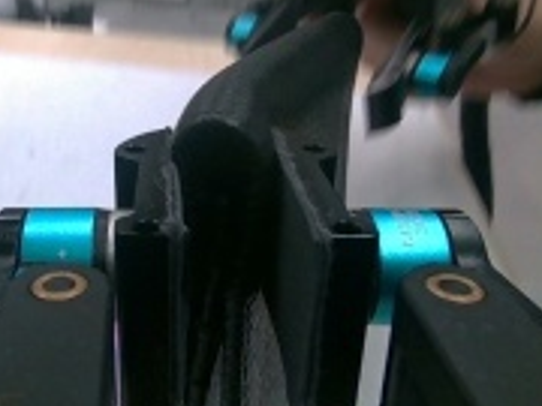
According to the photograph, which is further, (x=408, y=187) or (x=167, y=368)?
(x=408, y=187)

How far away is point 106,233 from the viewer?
0.084 meters

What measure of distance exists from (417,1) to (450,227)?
207mm

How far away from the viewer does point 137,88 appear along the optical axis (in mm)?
444

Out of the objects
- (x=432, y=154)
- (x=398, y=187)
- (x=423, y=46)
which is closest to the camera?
(x=423, y=46)

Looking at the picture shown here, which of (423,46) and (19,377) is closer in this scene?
(19,377)

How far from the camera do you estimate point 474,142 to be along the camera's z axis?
418 mm

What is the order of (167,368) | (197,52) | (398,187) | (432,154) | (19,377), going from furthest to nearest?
1. (197,52)
2. (432,154)
3. (398,187)
4. (167,368)
5. (19,377)

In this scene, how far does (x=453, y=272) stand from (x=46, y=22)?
6.495 feet

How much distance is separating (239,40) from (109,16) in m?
2.282

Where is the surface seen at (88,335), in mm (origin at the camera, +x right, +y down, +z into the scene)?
(-18, 13, 63)

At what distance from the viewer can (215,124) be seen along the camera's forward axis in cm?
9.3

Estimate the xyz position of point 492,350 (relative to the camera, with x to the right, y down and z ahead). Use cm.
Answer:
(2.0, 1.4, 6.5)

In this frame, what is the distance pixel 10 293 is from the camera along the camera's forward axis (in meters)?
0.068

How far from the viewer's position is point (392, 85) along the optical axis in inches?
9.48

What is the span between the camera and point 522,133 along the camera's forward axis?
6.890ft

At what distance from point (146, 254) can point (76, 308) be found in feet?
0.037

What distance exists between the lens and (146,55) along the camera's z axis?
0.518 meters

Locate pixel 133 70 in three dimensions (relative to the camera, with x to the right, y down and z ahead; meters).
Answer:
(-0.100, -0.097, 0.466)

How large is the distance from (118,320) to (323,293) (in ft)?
0.080

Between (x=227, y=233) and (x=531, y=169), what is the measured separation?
195.7 centimetres

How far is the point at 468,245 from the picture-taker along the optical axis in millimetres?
86
